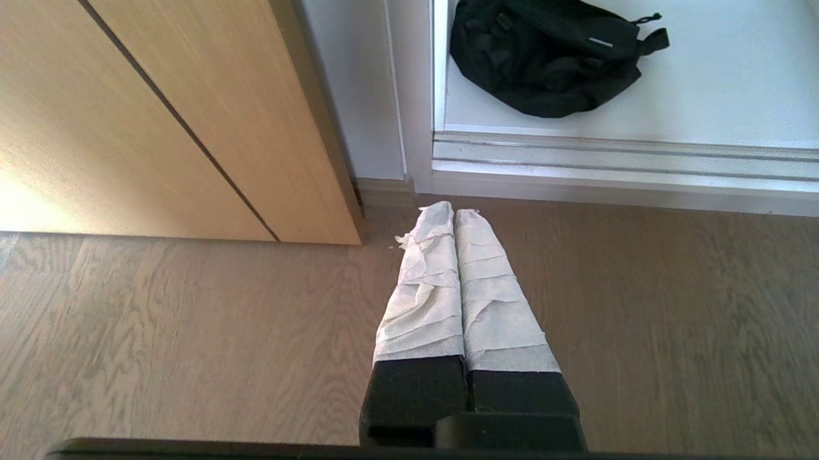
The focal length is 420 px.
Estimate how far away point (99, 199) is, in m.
0.644
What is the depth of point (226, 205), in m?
0.643
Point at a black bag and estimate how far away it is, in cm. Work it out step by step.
Location: (550, 52)
Edge pixels: (454, 58), (638, 58)
Size in the image = 638 - 454 = 184 px
True size ≈ 34.9 cm
Distance from the camera = focal length × true size / size in the image = 420 × 34.9 / 184 = 79.7 cm
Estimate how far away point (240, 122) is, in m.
0.456
